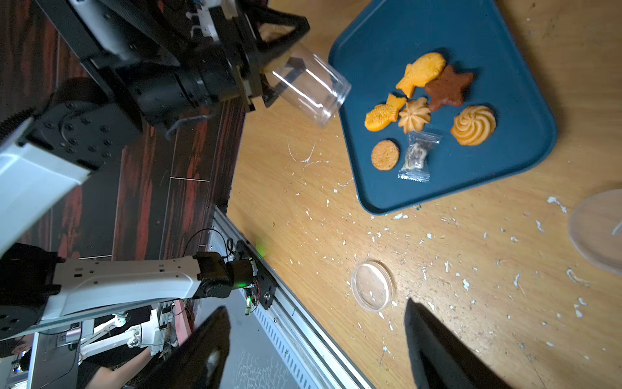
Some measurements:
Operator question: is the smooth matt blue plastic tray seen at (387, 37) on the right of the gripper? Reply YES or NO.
YES
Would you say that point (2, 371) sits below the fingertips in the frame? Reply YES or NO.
YES.
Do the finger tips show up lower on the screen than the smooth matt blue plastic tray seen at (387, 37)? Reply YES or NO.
YES.
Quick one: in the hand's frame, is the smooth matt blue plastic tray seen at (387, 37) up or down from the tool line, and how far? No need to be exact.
Up by 14 cm.
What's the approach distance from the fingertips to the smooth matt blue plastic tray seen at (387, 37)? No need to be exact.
Approximately 34 cm.
